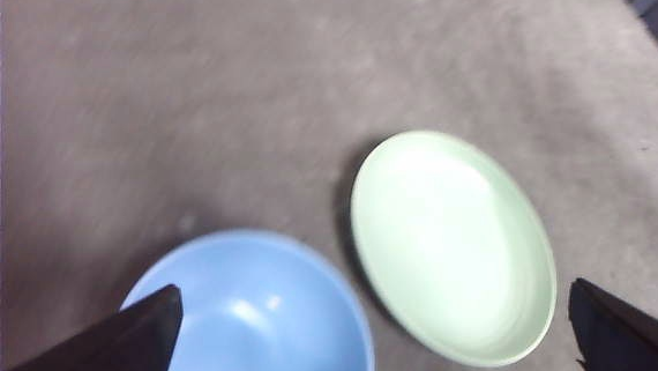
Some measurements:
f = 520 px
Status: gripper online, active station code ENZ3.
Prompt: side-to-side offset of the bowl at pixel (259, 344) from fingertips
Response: Left: 7.4 cm

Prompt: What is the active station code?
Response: The active station code is ENZ3.

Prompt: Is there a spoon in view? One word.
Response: No

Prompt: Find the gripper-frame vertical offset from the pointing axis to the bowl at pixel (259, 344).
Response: Down: 14.3 cm

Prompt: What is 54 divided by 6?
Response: It is nine

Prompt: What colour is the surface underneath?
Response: Greyish brown

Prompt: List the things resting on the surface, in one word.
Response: Dishes

